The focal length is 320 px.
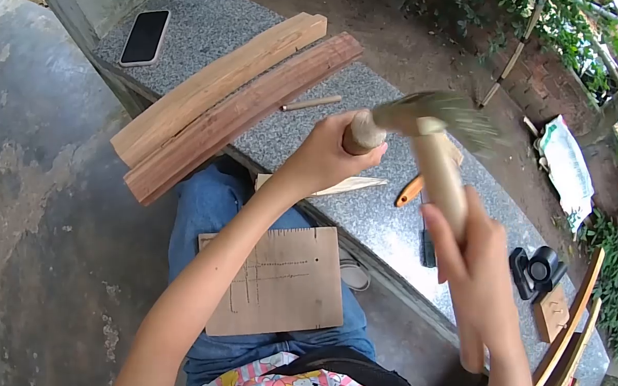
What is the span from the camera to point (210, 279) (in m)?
0.30

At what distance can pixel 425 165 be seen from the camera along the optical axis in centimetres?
23.0

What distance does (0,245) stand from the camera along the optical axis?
2.792 ft

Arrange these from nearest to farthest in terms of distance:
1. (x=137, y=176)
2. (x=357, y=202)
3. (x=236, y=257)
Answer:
(x=236, y=257), (x=137, y=176), (x=357, y=202)

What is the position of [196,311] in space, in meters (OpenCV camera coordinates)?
(-0.116, 0.123, 0.298)

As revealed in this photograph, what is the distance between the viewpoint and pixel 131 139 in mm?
431

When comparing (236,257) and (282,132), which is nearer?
(236,257)

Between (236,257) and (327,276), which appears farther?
(327,276)

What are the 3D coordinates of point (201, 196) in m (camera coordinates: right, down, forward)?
(-0.172, 0.004, 0.492)

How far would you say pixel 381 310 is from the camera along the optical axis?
3.492 feet

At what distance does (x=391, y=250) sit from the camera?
50.1 cm

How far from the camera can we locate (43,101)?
1.04 meters

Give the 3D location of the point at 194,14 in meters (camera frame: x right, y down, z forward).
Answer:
(-0.220, -0.389, 0.564)

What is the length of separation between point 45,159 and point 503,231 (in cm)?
146.5

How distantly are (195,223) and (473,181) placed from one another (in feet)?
1.70

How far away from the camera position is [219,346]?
0.45m

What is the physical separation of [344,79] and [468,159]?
287 mm

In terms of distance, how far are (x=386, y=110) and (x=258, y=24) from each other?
0.46 meters

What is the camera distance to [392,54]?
1.89 metres

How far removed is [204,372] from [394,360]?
875 mm

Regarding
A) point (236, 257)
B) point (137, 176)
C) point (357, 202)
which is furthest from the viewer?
point (357, 202)

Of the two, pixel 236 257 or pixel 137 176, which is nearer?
pixel 236 257

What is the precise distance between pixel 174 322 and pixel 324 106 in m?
0.42
